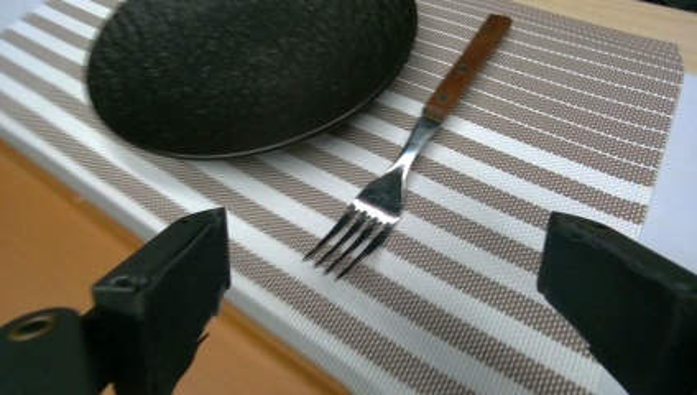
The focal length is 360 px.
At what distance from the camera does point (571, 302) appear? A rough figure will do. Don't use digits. eight centimetres
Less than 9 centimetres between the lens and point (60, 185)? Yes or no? no
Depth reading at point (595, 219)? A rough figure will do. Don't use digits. seventeen centimetres
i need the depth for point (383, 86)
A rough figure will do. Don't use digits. nineteen centimetres
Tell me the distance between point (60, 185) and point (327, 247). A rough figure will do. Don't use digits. fifteen centimetres
